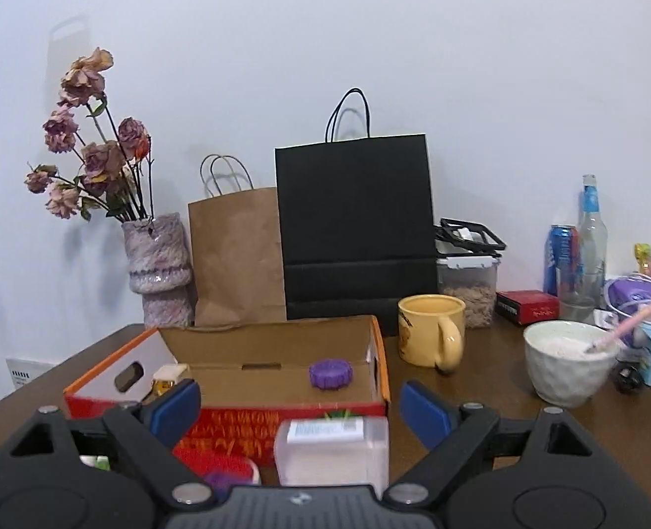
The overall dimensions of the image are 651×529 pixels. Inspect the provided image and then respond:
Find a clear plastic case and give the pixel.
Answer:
(331, 451)

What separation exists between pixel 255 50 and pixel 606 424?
839 millimetres

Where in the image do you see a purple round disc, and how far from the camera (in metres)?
[330, 375], 0.431 metres

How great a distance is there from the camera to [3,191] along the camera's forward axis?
2.777 ft

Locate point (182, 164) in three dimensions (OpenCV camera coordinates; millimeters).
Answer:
(-302, -221, 731)

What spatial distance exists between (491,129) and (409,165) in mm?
224

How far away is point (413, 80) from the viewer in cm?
63.1

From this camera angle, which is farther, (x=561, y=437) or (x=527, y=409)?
(x=527, y=409)

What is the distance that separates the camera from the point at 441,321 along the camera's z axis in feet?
1.465

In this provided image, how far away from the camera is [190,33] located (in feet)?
2.215

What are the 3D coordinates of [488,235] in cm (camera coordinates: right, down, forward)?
(28.9, -5.5, 60.9)

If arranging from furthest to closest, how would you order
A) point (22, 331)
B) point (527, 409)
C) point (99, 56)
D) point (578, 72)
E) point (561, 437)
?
point (22, 331)
point (578, 72)
point (99, 56)
point (527, 409)
point (561, 437)

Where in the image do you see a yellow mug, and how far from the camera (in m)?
(433, 337), 0.457 m

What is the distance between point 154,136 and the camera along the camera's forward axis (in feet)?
2.397

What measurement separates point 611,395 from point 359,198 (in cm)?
46.0

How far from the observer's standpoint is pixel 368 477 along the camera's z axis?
23.5 centimetres

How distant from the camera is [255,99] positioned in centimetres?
68.3

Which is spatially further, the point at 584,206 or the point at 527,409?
the point at 584,206

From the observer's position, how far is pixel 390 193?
0.568 metres

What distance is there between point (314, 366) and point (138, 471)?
1.331 feet

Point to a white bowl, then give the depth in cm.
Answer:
[569,367], 30.1 cm
